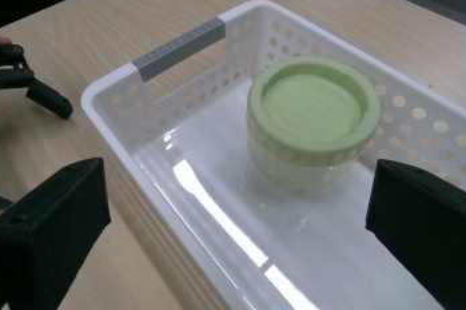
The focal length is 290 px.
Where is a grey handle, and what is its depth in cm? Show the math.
Position in the image: (156, 60)
Edges: (176, 38), (186, 57)
Size in pixels = √((186 - 176)² + (57 - 38)²) = 21 px
Physical size ≈ 1.5 cm
Depth = focal length · physical size / size in pixels = 290 · 1.5 / 21 = 20.7 cm
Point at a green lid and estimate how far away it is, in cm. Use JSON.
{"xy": [314, 103], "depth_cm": 18.9}
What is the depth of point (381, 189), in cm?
8.7
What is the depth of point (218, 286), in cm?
12.5
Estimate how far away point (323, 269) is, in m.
0.196
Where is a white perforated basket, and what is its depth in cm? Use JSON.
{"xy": [285, 250], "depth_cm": 20.4}
